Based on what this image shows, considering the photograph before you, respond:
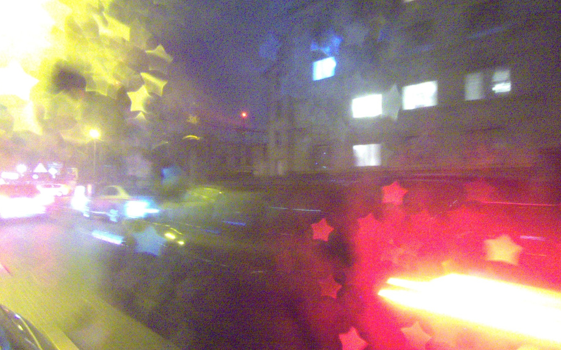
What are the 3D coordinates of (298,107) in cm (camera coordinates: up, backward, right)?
(470, -2285, 124)

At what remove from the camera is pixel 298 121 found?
899 inches

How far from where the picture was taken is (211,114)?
18256 mm

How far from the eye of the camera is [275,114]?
33.9m

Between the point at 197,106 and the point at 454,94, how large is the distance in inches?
529

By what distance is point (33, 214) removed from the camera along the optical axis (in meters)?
11.6

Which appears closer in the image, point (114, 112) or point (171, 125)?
point (171, 125)

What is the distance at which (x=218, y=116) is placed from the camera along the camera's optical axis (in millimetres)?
17709

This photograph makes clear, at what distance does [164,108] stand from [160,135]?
105ft

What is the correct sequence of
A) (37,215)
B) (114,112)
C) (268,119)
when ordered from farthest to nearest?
(268,119) → (114,112) → (37,215)

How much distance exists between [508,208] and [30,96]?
2656 cm

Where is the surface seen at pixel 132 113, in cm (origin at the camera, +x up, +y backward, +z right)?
(497, -2660, -1220)

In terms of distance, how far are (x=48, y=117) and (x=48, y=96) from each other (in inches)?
77.2

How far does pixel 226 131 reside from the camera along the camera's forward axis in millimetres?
16762

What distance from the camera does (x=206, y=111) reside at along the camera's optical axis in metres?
17.0

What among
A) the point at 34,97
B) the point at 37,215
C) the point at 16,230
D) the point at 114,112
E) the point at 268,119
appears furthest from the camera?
the point at 268,119

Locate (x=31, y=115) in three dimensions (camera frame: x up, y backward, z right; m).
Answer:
(4.00, -22.20, -17.07)

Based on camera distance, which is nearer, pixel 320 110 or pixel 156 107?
pixel 320 110

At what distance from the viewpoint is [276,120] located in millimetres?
33536

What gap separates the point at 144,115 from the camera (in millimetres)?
24226

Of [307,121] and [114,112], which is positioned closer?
[307,121]

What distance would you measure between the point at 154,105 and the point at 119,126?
3154mm

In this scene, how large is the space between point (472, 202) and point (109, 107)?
2882cm
